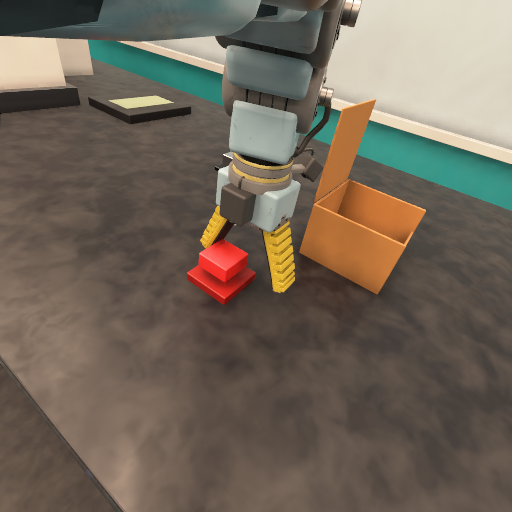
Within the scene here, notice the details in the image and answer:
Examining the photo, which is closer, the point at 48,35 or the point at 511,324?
the point at 48,35

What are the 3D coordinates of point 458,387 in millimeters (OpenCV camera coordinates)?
(238, 154, 350)

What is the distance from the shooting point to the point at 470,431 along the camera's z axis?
0.312 meters

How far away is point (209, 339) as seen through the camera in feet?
1.149

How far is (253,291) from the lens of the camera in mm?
420

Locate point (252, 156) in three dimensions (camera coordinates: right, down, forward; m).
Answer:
(-0.003, -0.094, 0.281)

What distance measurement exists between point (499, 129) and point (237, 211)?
985 mm

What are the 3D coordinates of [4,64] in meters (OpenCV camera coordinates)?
(-0.634, -0.483, 0.751)

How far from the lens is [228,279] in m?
0.391

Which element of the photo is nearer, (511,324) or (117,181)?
(511,324)

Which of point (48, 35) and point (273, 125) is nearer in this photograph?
point (48, 35)

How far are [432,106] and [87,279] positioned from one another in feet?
3.543

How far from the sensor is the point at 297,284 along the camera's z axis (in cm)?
44.5

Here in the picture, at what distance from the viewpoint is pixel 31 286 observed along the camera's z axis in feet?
1.216

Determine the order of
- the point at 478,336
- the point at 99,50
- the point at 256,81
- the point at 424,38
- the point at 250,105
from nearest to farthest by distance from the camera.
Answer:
the point at 256,81 < the point at 250,105 < the point at 478,336 < the point at 424,38 < the point at 99,50

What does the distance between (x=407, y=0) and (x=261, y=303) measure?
3.366 feet

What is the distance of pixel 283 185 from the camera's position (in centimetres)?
30.6

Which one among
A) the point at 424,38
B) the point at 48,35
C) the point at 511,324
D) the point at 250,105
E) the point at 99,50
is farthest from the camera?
the point at 99,50

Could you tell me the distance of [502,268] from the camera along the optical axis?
0.562 meters

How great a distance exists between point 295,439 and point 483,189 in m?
1.031

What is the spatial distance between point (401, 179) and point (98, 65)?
142.7cm

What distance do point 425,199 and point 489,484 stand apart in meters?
0.634

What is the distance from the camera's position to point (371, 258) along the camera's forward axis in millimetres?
430
